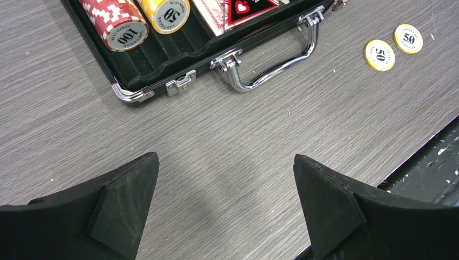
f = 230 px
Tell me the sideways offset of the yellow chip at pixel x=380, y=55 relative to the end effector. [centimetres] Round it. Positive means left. -18
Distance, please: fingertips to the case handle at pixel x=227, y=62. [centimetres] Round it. 10
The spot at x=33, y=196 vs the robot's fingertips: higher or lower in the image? Lower.
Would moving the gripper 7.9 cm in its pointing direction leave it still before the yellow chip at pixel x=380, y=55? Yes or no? Yes.
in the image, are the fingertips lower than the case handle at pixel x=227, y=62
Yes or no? Yes.
